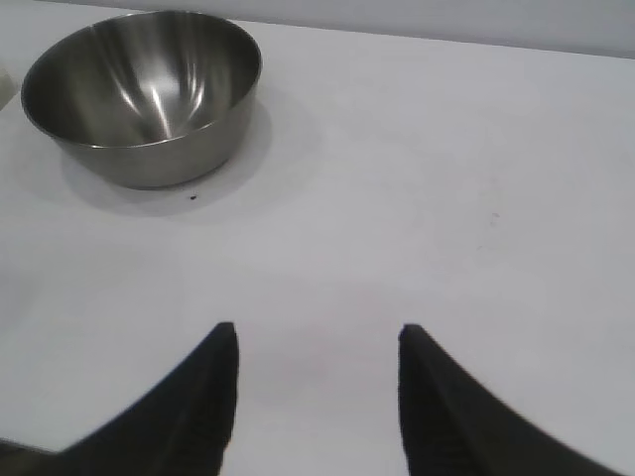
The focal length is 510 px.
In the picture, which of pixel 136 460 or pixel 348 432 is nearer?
pixel 136 460

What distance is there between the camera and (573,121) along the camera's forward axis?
0.507 m

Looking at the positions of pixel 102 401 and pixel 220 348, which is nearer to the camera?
pixel 220 348

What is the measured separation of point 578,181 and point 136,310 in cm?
38.1

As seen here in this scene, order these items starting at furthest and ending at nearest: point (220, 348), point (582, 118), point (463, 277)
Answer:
point (582, 118) → point (463, 277) → point (220, 348)

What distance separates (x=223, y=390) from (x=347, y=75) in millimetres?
505

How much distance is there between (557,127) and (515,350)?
0.260 meters

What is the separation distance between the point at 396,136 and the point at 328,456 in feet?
0.996

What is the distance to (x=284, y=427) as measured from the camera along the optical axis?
0.310 metres

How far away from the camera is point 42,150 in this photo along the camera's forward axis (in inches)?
18.86

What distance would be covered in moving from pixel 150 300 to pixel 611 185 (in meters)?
0.394

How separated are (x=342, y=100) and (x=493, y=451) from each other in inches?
19.29

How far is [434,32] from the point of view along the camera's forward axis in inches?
26.67

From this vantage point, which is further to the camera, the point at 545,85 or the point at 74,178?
the point at 545,85

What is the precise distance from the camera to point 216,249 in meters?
0.401

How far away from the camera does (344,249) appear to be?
40.0 centimetres

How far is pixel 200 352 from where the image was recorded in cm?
10.3

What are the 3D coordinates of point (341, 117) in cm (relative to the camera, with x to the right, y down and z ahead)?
(2.1, -11.1, 51.5)

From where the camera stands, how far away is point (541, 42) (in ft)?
2.111

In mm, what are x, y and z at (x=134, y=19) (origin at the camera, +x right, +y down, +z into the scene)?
(-181, -203, 500)

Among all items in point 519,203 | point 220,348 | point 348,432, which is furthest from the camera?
point 519,203

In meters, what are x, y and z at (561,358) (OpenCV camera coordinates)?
(0.159, 0.087, 0.340)

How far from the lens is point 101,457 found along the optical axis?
6.8 centimetres
